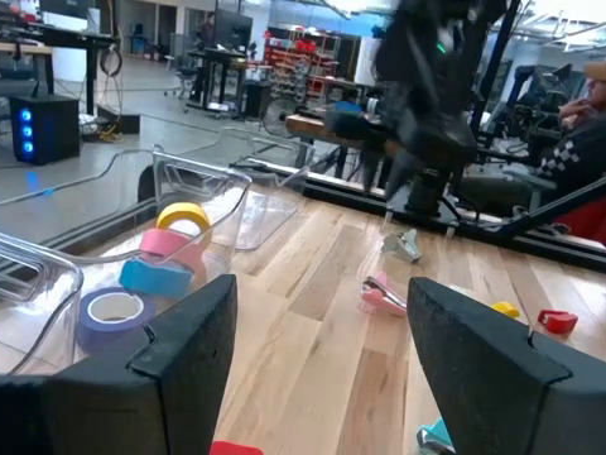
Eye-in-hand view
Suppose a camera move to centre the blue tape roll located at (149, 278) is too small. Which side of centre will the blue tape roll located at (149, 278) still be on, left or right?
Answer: Left.
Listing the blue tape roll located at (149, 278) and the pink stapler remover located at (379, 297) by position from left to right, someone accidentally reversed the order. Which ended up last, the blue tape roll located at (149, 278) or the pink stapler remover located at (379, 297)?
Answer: The blue tape roll.
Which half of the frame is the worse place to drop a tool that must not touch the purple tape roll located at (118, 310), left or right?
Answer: Left.
